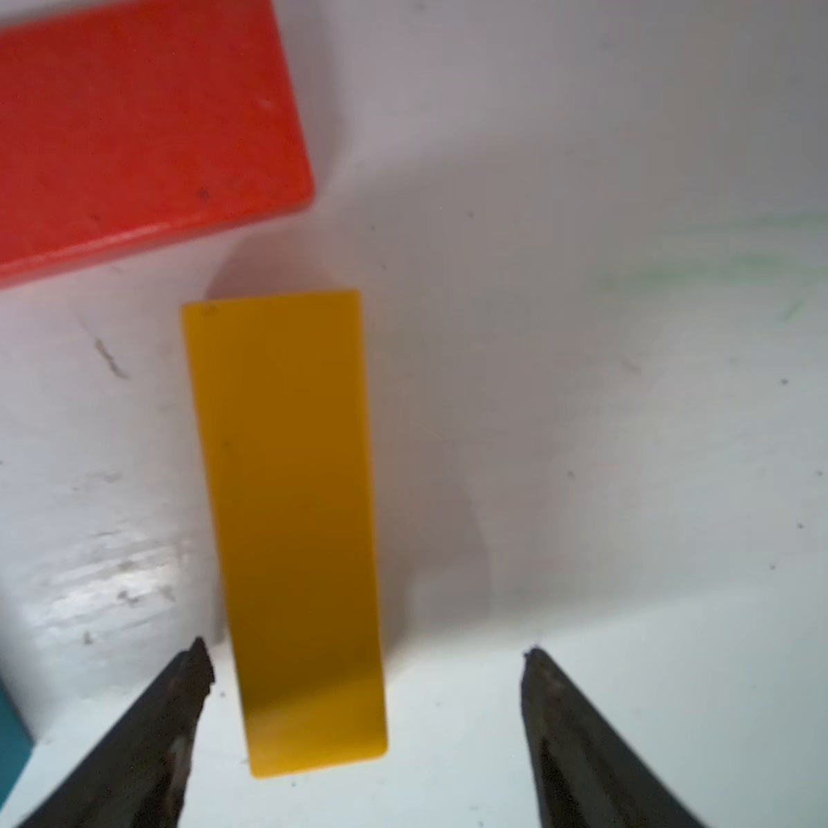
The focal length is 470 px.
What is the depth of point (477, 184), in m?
0.085
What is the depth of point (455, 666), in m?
0.111
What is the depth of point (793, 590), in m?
0.115
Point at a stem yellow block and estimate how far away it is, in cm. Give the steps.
Pixel: (264, 495)
Opposite edges: (217, 540), (372, 527)
Size in the image = √((372 - 217)² + (540 - 527)²) = 156 px
True size ≈ 2.6 cm
Distance = focal length × true size / size in the image = 470 × 2.6 / 156 = 7.8 cm
